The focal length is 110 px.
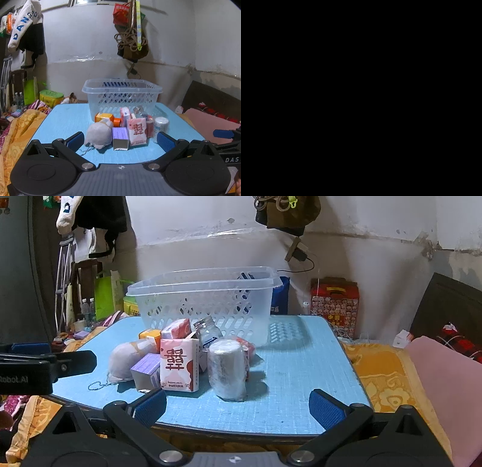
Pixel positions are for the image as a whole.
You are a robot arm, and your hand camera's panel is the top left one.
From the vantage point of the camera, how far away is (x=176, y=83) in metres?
1.208

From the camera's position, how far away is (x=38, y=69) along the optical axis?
3.155 feet

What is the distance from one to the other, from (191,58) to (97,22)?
46.05 inches

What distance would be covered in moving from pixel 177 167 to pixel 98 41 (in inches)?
45.87

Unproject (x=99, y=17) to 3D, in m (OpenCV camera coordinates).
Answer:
(-0.203, -0.908, 0.856)

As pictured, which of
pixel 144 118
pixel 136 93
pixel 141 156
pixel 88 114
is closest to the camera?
pixel 141 156

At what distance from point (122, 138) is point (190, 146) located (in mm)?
181

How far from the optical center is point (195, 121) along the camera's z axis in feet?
2.520

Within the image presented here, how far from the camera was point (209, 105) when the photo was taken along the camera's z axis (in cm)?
83.5

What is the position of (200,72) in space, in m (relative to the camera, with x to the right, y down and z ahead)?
(0.966, -0.409, 1.040)

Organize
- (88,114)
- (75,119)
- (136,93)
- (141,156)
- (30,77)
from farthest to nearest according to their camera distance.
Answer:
1. (30,77)
2. (88,114)
3. (75,119)
4. (136,93)
5. (141,156)

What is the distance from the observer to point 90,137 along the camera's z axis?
0.253m

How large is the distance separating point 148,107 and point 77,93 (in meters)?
0.937

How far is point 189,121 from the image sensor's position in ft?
2.621

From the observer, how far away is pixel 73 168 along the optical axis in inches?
2.10

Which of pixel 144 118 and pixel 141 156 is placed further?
pixel 144 118

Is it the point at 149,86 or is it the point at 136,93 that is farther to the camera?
the point at 149,86

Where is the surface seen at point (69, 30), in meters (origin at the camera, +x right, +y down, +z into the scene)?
(-0.515, -0.778, 0.871)

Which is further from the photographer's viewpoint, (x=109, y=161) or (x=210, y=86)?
(x=210, y=86)

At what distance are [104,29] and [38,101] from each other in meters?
0.943

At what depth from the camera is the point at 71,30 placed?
0.870 metres

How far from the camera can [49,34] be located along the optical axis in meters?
0.838

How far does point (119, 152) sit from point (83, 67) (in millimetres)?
1001
